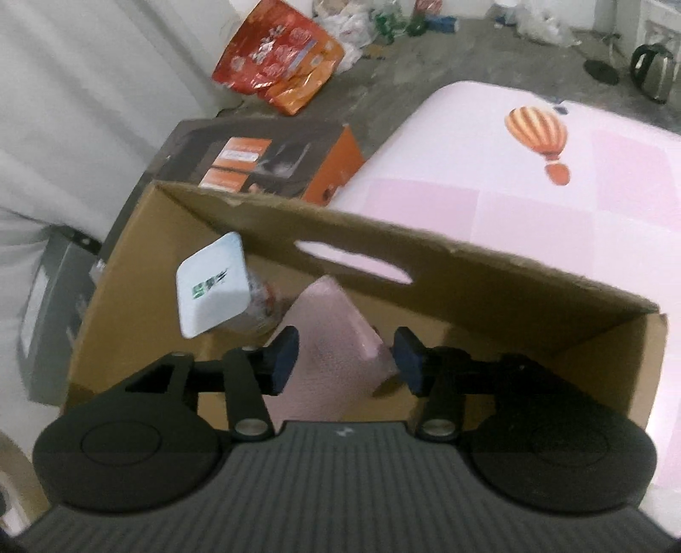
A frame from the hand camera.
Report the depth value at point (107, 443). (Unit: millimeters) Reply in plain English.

It's roughly 43 mm from the lens.

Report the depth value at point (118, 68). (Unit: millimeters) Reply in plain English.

It's roughly 832 mm from the lens.

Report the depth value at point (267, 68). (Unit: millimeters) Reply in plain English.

It's roughly 1085 mm from the lens.

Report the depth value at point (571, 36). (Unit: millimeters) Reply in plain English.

It's roughly 838 mm from the lens.

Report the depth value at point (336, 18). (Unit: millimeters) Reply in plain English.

It's roughly 1148 mm from the lens.

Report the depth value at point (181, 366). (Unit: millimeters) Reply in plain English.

It's roughly 77 mm from the lens.

